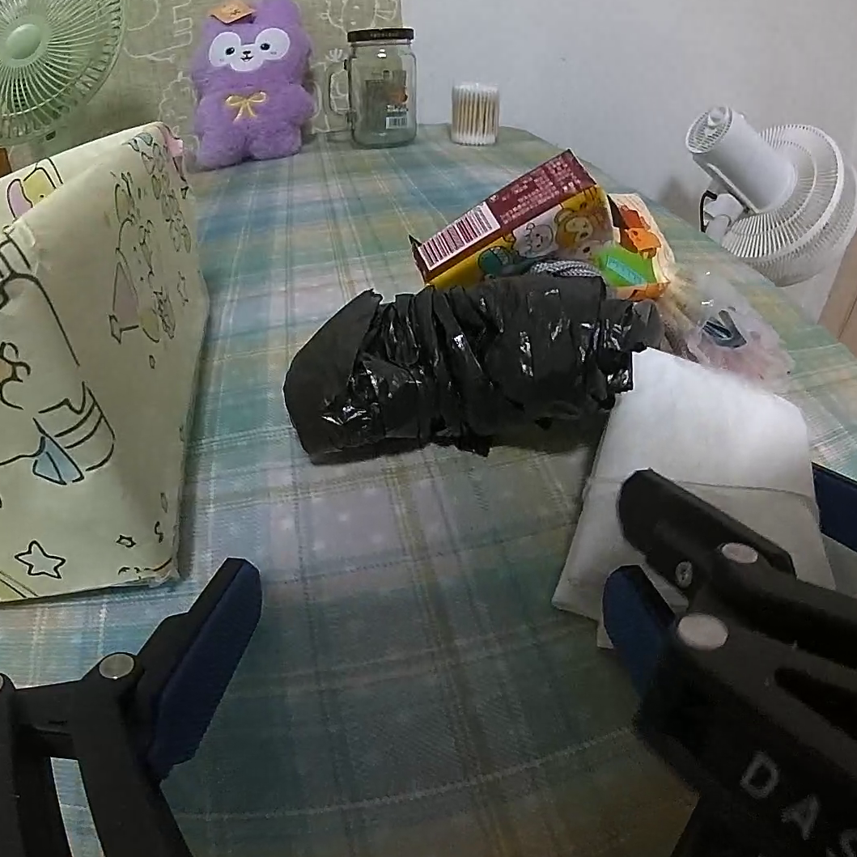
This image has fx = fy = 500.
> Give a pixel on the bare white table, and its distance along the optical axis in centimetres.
No bare white table in this image.
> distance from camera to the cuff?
Not in this picture.
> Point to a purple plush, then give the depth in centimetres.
[254, 82], 41.2 cm
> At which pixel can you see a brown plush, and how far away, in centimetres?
No brown plush in view.
